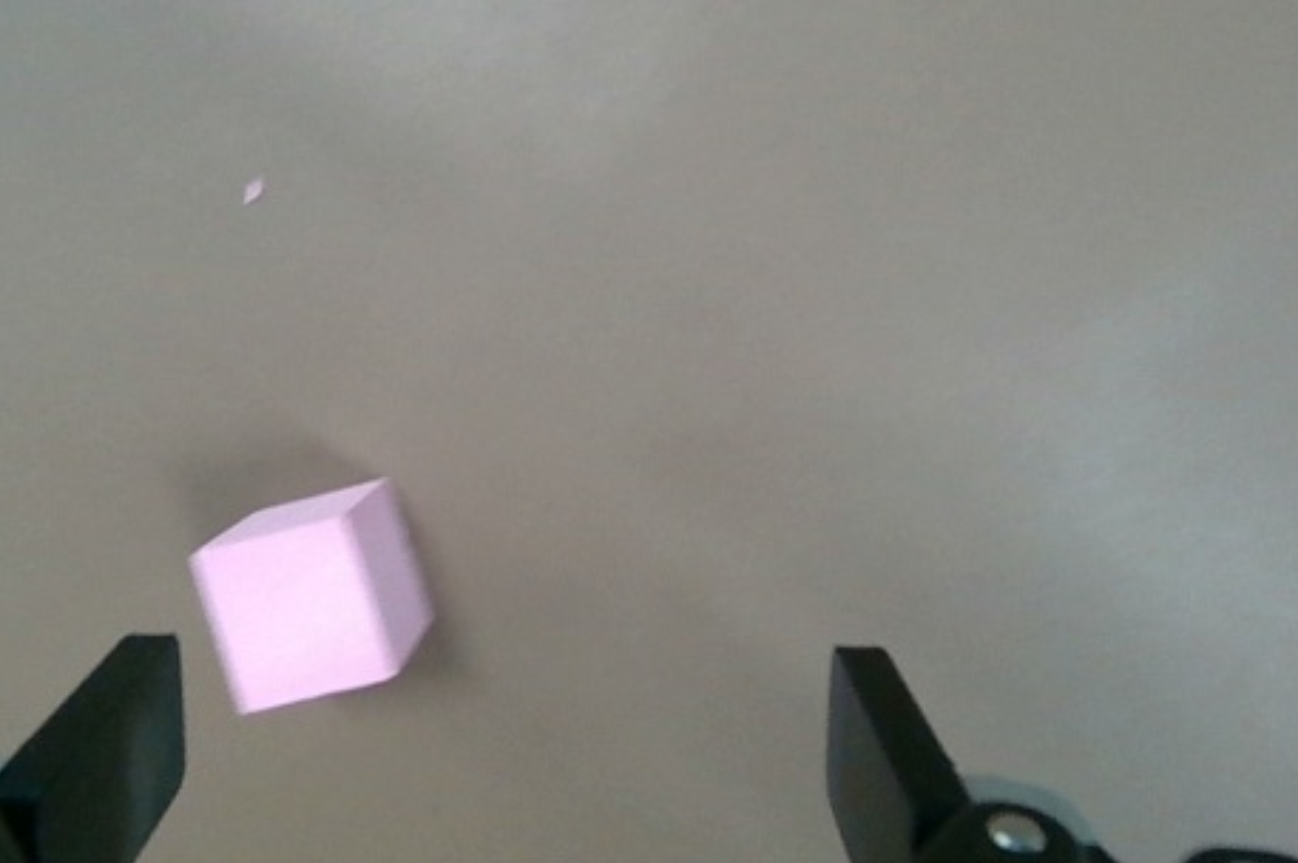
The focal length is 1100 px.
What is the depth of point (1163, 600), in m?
0.423
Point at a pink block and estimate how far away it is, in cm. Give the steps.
Position in the image: (313, 591)
Opposite edges: (213, 630), (417, 566)
Apparent span = √((417 − 213)² + (630 − 566)²) = 214 px
Actual span ≈ 8.2 cm
Distance = focal length × actual span ÷ apparent span = 1100 × 8.2 ÷ 214 = 42.1 cm
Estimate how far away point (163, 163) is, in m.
0.451
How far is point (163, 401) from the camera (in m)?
0.458
